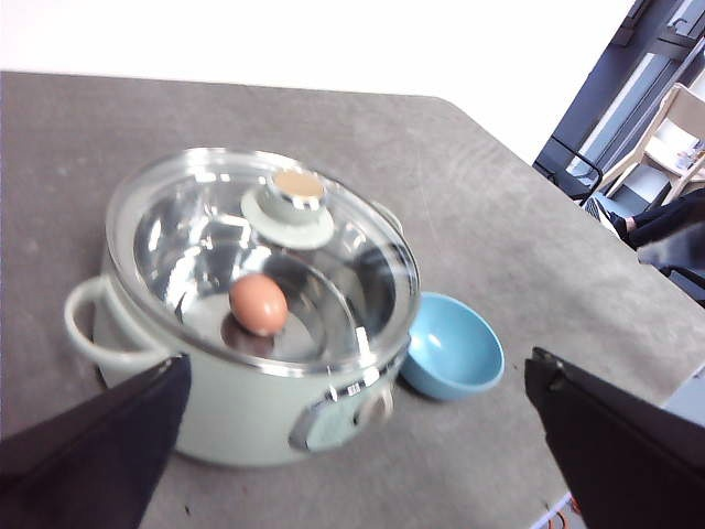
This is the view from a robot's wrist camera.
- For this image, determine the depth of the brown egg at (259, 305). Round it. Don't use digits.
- forty-one centimetres
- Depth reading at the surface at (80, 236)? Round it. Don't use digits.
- fifty centimetres
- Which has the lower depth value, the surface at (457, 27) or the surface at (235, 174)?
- the surface at (235, 174)
